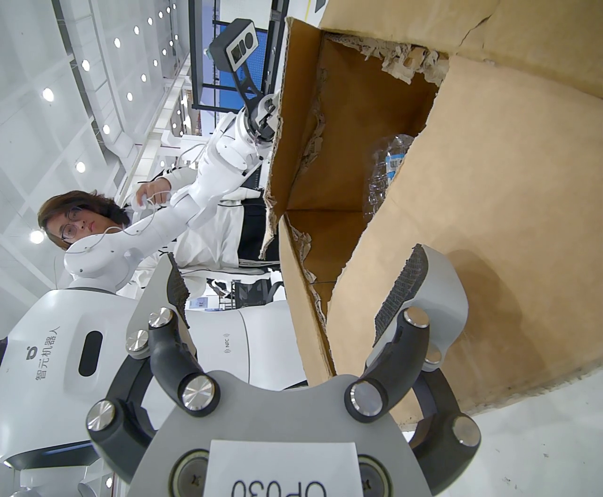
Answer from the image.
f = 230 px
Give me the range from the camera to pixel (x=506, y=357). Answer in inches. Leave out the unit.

2.9

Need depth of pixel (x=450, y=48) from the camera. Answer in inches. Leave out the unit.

3.4

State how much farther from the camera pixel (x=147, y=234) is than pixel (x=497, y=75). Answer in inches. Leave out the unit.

19.2

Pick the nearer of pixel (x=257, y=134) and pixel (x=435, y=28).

pixel (x=435, y=28)

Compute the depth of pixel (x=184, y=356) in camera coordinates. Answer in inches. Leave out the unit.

2.7

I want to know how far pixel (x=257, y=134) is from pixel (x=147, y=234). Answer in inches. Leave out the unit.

15.3

